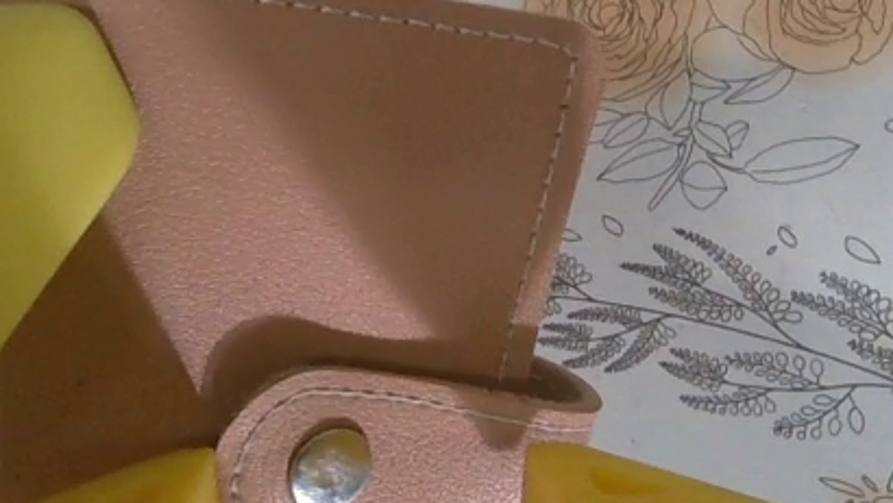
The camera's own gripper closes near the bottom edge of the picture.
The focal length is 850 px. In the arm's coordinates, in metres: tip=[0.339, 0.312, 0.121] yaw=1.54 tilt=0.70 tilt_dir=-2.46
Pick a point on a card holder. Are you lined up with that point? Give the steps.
Card holder: pixel (319, 188)
Spot straight below the gripper: (378, 488)
Offset right in the image ≈ 0.001 m
Offset up in the image ≈ 0.032 m
Image right, in the arm's axes = (cos(yaw), sin(yaw)) = (cos(1.54), sin(1.54)) = (0.031, 1.000)
Image up, in the arm's axes = (-sin(yaw), cos(yaw)) = (-1.000, 0.031)
Move = offset right × image right + offset up × image up = 0.001 × (0.031, 1.000) + 0.032 × (-1.000, 0.031) = (-0.032, 0.002) m
New position = tip + move = (0.339, 0.312) + (-0.032, 0.002) = (0.307, 0.314) m
Distance to move = √((-0.032)² + 0.002²) = 0.032 m
Lined up (within 0.02 m)? 0.032 ≥ 0.02, so no
